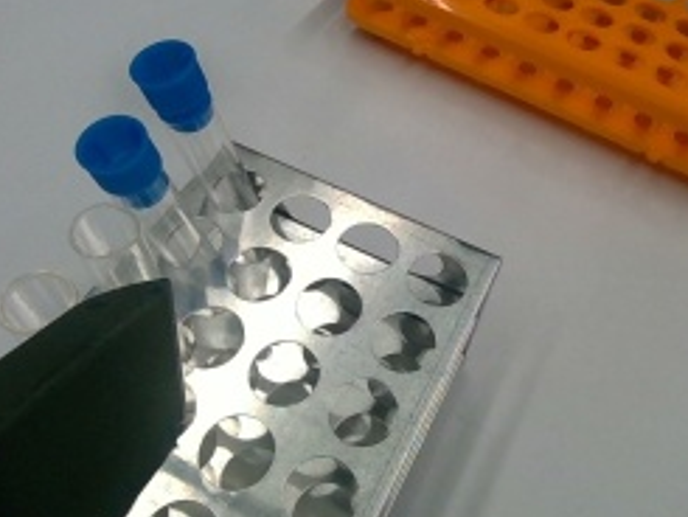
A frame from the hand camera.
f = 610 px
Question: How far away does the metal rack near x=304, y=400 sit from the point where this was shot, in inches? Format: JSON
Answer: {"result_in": 6.4}

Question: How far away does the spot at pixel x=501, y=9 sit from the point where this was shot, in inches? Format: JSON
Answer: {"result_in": 12.1}

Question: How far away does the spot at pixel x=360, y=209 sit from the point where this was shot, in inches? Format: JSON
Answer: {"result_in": 7.7}

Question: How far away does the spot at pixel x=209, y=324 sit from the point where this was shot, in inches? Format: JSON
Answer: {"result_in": 6.9}

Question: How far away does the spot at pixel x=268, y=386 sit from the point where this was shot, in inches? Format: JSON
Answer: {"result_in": 6.5}

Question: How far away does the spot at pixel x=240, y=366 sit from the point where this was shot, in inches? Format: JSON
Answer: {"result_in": 6.6}

